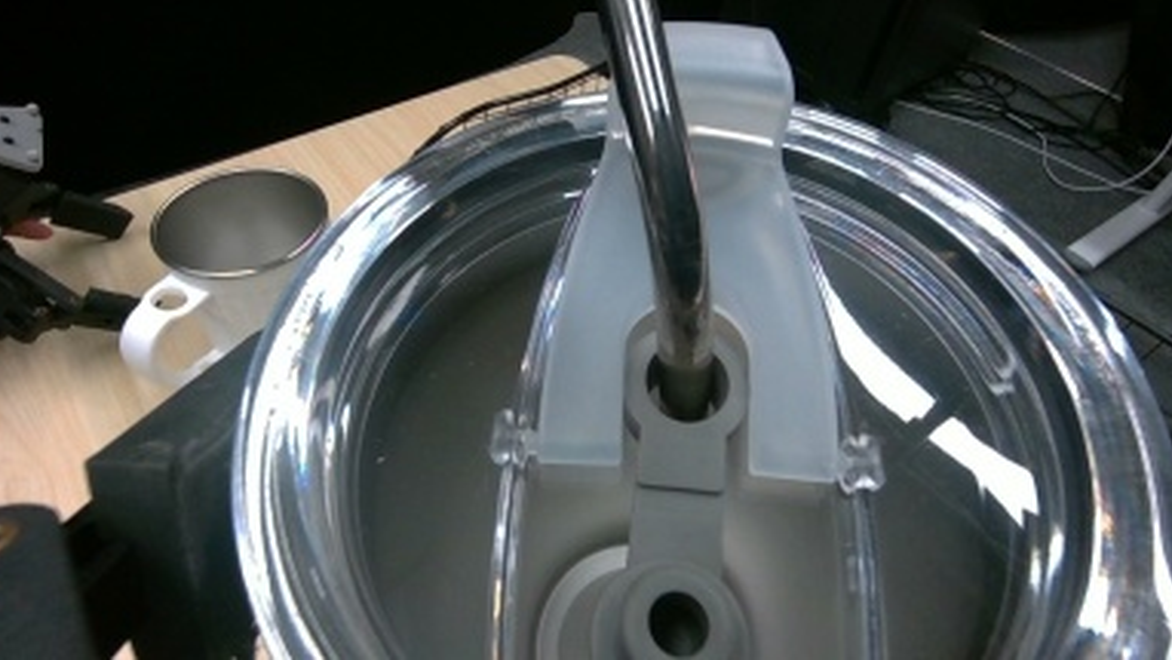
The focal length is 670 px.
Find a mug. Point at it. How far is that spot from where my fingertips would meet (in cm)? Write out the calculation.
Where the fingertips would meet: pixel (656, 330), depth: about 11.2 cm
Mug: pixel (237, 228), depth: about 38.1 cm
Ahead = object depth - fingertip depth = 38.1 - 11.2 = 26.9 cm
Right of the fingertips: about -21.8 cm
Down from the fingertips: about -4.2 cm
Total distance = sqrt(ahead^2 + right^2 + down^2) = sqrt(26.9^2 + (-21.8)^2 + (-4.2)^2) = 34.9 cm
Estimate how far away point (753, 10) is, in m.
1.676
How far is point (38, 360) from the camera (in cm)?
39.4
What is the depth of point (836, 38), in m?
1.625
